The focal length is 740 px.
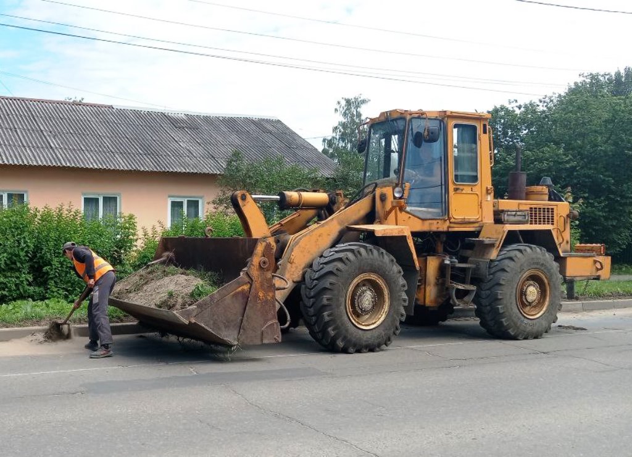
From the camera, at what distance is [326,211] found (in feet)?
36.3

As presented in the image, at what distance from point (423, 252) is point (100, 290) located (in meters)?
4.69

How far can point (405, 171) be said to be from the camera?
415 inches

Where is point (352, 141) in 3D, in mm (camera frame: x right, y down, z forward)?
(2369, -5689, 48312)

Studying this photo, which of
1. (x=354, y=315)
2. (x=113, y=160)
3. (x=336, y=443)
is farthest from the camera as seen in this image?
(x=113, y=160)

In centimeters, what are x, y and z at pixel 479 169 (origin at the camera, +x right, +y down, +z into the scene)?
(245, -88, 1103)

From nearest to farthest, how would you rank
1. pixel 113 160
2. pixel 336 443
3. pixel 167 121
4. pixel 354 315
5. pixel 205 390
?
1. pixel 336 443
2. pixel 205 390
3. pixel 354 315
4. pixel 113 160
5. pixel 167 121

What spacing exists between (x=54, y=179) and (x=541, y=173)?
13.8m

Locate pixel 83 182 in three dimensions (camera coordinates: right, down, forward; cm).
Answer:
(-654, -129, 2072)

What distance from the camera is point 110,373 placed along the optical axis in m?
8.04

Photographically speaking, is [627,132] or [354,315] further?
[627,132]

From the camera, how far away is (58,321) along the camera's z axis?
33.8 feet

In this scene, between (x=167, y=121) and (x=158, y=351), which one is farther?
(x=167, y=121)

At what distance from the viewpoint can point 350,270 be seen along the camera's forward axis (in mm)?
9234

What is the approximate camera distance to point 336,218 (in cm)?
991

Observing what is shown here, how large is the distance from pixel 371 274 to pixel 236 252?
175 centimetres

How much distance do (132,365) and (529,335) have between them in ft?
18.9

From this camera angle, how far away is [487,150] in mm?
11102

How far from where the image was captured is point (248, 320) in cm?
851

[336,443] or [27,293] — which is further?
[27,293]

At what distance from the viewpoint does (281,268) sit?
30.4 feet

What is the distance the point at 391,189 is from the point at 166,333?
3638mm

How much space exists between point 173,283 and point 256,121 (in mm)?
18593
